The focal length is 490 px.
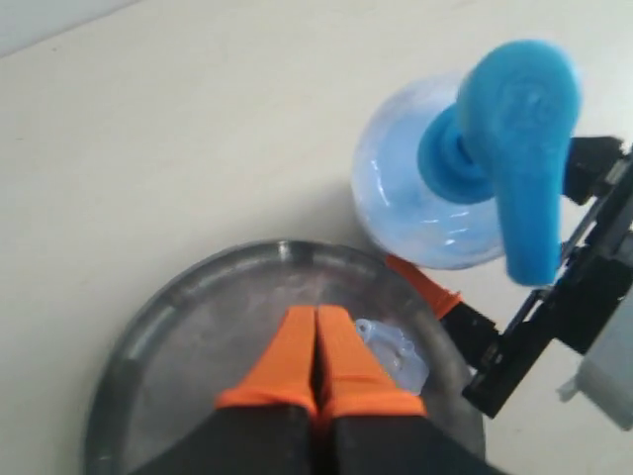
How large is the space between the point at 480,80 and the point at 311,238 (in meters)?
0.287

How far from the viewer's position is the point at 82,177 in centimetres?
40.0

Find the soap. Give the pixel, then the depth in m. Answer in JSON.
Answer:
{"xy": [396, 352], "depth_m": 0.358}

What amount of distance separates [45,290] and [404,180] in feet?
0.994

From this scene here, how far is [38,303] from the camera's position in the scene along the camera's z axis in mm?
368

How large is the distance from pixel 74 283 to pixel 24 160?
11.5 cm

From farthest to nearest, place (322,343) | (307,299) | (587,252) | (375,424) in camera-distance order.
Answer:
(307,299) → (587,252) → (322,343) → (375,424)

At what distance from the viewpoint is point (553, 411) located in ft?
1.177

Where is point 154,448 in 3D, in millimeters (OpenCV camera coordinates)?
(-108, 158, 333)

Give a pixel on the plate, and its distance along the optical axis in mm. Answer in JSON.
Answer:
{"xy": [197, 337], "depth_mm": 354}

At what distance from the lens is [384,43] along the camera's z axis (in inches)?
17.72

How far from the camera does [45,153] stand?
0.405 m

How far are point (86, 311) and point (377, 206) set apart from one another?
0.266 meters

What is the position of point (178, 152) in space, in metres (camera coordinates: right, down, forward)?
(-0.114, -0.052, 0.411)

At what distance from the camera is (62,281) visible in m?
0.373

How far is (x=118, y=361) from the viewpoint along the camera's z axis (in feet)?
1.145

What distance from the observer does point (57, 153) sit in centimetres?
40.6

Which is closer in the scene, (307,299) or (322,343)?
(322,343)

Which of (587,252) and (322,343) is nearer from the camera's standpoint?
(322,343)
